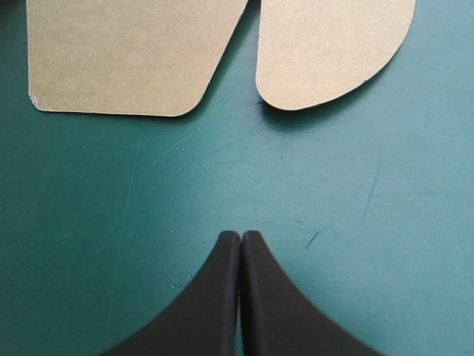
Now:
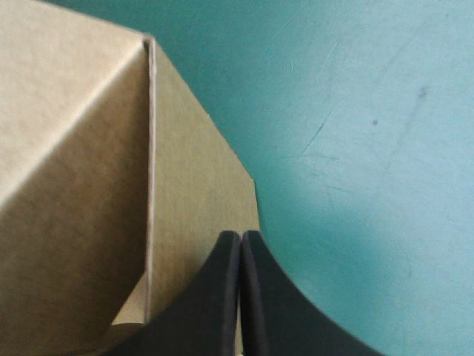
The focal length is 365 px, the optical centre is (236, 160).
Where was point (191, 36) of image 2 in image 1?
out of view
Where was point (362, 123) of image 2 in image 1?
out of view
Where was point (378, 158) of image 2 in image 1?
out of view
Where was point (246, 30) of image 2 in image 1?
out of view
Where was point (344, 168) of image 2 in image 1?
out of view
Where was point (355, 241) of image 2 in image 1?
out of view
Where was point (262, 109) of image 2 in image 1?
out of view
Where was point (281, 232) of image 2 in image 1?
out of view
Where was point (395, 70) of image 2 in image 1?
out of view
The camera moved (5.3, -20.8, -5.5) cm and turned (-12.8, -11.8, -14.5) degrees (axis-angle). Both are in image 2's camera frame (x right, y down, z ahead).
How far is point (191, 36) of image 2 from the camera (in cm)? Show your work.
In image 1: out of view, so can't triangulate
Estimated depth ≈ 31.7 cm
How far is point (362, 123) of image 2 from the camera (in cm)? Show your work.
In image 1: out of view, so can't triangulate
Estimated depth ≈ 26.7 cm
